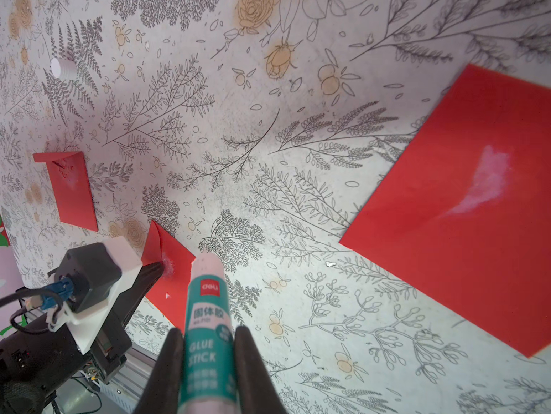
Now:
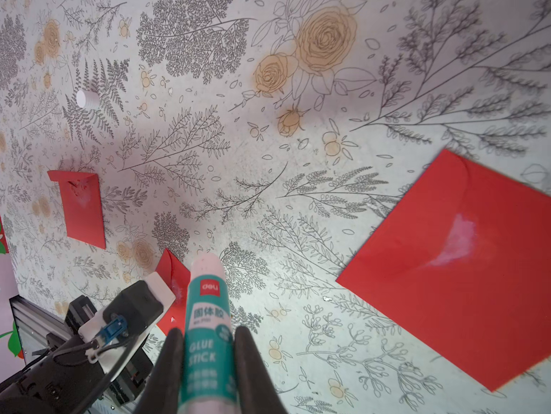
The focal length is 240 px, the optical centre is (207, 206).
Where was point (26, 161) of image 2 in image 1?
[15, 147]
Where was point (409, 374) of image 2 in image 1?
[426, 342]
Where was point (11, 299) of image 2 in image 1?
[18, 291]
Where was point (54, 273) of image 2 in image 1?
[53, 261]
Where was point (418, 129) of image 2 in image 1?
[435, 44]
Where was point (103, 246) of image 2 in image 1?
[95, 228]
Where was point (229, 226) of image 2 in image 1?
[219, 193]
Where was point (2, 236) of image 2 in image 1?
[2, 229]
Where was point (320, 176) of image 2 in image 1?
[316, 121]
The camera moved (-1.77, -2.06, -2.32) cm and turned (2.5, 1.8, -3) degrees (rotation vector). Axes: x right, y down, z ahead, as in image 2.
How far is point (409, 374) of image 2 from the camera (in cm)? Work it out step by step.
Same point in image 1: (426, 342)
Lens distortion: small, but non-square pixels can throw off triangulation
Depth ≈ 18.7 cm
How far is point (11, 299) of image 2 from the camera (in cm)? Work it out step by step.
Same point in image 1: (18, 291)
Lens distortion: small, but non-square pixels can throw off triangulation
Depth ≈ 68.1 cm
